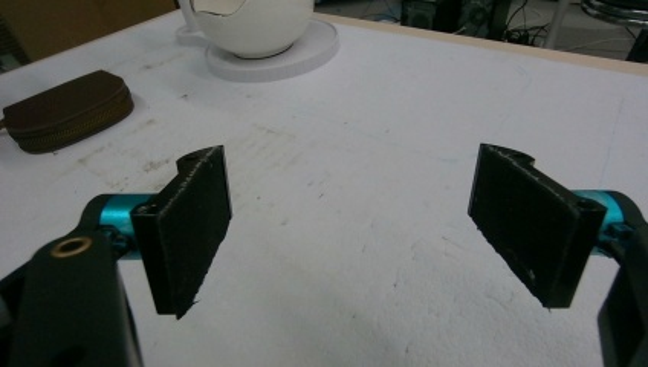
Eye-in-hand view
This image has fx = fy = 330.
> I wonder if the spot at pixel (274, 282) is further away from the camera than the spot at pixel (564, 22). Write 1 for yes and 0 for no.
0
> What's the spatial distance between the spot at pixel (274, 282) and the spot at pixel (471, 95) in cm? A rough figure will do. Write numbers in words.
Twenty-four centimetres.
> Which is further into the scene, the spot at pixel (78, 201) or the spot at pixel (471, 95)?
The spot at pixel (471, 95).
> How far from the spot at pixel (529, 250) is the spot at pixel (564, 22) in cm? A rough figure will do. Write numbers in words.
Two hundred forty-six centimetres.
